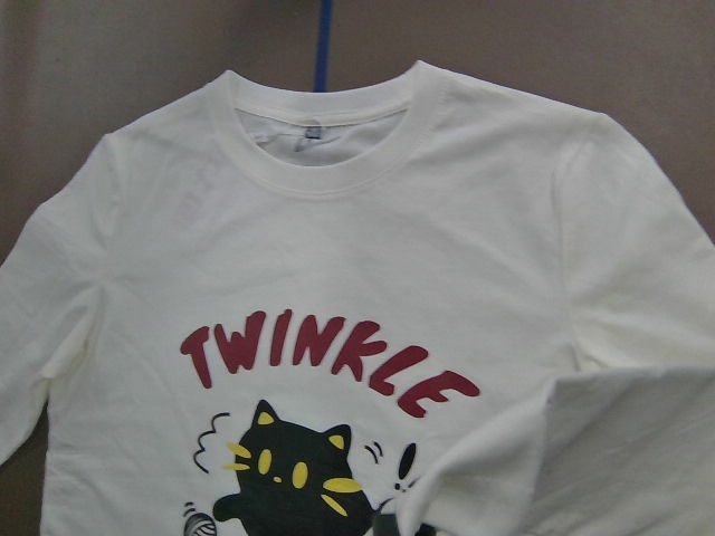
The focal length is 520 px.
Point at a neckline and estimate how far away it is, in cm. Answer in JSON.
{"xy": [413, 92], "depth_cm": 40.0}
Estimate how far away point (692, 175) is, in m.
0.341
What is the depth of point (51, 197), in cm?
49.1
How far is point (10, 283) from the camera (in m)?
0.493
